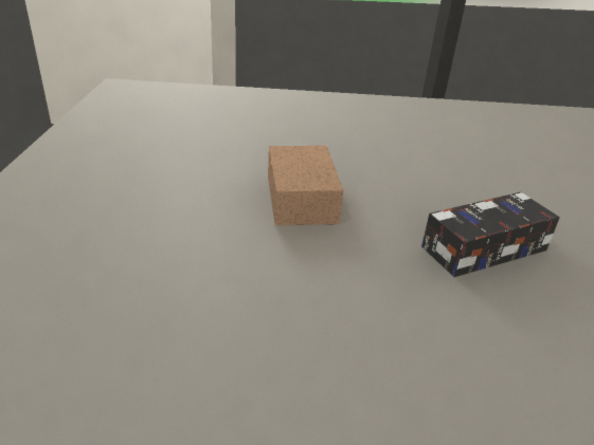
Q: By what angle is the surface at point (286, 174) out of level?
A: Approximately 0°
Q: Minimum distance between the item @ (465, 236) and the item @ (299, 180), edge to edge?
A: Approximately 0.11 m
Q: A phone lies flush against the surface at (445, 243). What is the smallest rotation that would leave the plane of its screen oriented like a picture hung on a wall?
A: Approximately 0°
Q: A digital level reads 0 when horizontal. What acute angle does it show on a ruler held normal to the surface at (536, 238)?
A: Approximately 0°
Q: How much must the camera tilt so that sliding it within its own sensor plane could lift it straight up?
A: Approximately 35°
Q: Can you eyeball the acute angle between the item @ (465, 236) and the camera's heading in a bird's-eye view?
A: Approximately 62°
